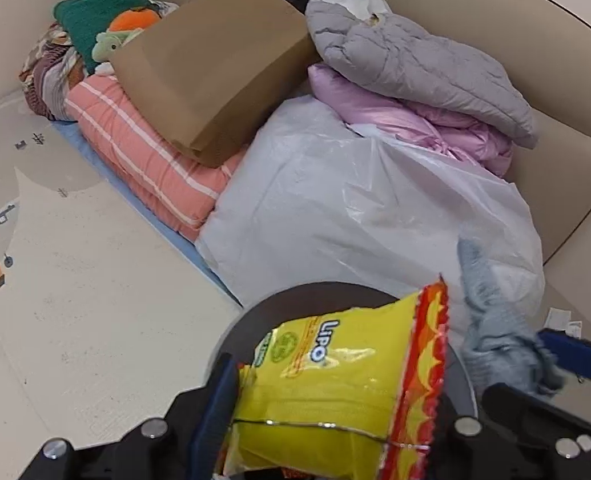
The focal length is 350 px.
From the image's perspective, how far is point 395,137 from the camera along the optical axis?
41.7 centimetres

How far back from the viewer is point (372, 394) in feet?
0.251

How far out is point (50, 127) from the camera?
84.3 cm

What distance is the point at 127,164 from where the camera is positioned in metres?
0.606

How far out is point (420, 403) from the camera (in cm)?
7.0

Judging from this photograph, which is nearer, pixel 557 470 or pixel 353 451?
pixel 557 470

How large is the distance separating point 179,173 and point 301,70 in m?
0.253

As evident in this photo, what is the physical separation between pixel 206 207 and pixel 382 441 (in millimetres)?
512

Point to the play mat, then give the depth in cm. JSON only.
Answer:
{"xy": [23, 303], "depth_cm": 48.5}

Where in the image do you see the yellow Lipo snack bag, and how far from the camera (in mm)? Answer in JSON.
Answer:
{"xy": [337, 388], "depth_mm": 82}

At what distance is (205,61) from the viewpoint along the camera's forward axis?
20.17 inches

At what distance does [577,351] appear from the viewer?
0.390 ft

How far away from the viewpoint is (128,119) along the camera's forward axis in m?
0.612

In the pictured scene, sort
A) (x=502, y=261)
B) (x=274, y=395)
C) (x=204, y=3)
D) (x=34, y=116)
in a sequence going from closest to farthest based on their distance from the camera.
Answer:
1. (x=274, y=395)
2. (x=502, y=261)
3. (x=204, y=3)
4. (x=34, y=116)

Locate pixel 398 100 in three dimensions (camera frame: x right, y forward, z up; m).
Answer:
(0.137, 0.438, 0.193)

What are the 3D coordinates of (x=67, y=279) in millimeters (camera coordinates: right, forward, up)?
(-415, 538, -62)

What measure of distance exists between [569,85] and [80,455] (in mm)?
773

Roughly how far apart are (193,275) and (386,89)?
1.429 ft

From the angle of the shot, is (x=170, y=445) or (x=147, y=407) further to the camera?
(x=147, y=407)
